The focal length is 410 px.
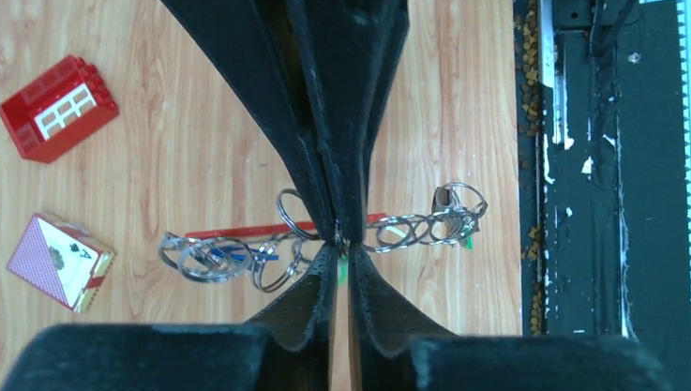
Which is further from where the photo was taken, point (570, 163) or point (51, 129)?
point (51, 129)

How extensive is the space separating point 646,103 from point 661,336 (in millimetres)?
202

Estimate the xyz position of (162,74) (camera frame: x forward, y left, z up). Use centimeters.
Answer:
(42.6, 19.2, 12.7)

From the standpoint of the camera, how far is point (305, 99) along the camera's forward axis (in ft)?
0.331

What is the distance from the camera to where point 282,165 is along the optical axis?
0.399 m

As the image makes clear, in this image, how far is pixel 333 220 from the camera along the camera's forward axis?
127 mm

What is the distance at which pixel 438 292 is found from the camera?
0.369 m

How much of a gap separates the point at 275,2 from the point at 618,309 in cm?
38.9

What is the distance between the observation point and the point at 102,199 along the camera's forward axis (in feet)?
1.386

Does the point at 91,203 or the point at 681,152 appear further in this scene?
the point at 91,203

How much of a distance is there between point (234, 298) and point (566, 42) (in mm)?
397

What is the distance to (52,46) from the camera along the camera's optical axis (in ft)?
1.469

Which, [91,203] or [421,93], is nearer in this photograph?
[421,93]

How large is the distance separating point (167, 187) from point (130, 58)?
0.148 metres

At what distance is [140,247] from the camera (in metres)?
0.412

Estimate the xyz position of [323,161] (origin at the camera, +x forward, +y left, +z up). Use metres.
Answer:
(0.109, 0.006, 0.009)

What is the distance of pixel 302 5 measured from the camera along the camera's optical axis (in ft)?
0.253
